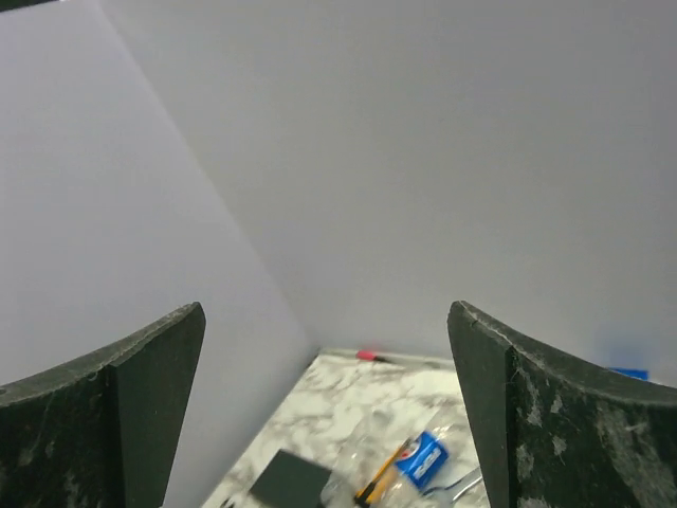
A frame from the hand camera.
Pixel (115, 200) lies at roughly 79.4 cm from the camera.
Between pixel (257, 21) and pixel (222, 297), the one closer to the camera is pixel (257, 21).
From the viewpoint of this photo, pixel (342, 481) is 74.1 cm away.
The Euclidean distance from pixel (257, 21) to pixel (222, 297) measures 57.5 cm.
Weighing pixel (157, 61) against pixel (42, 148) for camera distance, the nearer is pixel (42, 148).
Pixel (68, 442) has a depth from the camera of 7.5 cm.
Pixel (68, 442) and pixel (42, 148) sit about 82.0 cm from each other.
